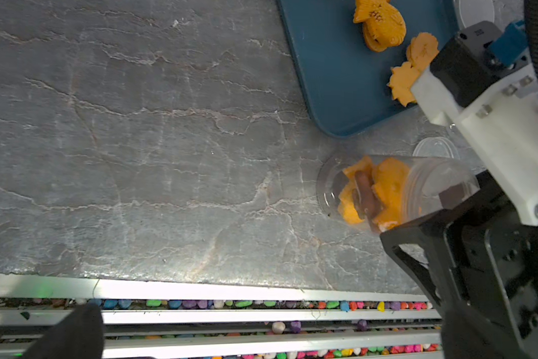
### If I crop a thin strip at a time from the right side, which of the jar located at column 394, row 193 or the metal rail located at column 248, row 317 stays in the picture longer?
the metal rail

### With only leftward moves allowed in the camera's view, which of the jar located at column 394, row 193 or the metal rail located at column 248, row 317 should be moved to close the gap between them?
the jar

